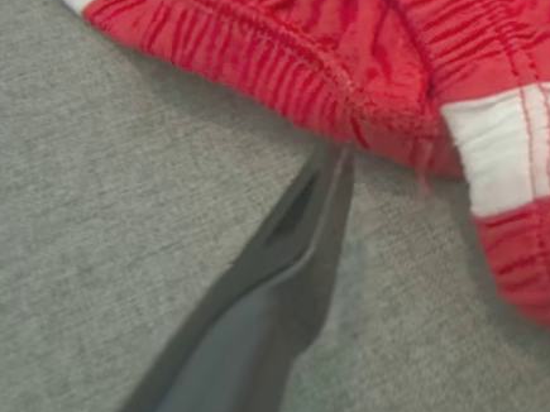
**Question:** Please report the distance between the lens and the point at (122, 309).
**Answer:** roughly 0.127 metres

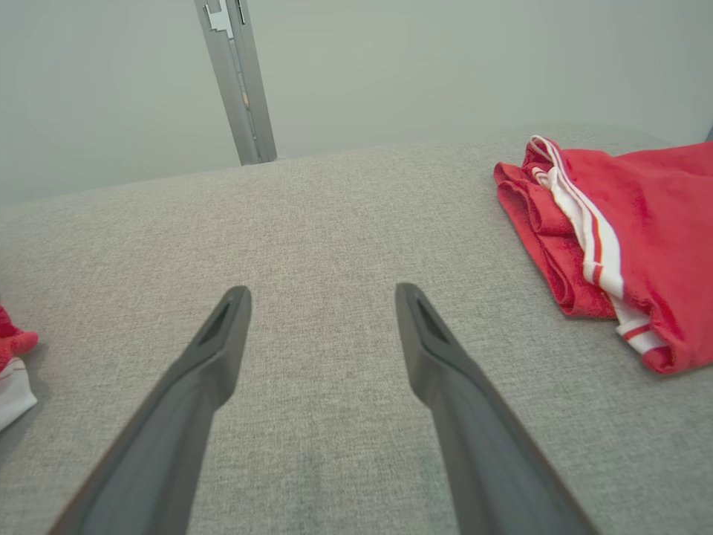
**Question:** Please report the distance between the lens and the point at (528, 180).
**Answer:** roughly 0.274 metres

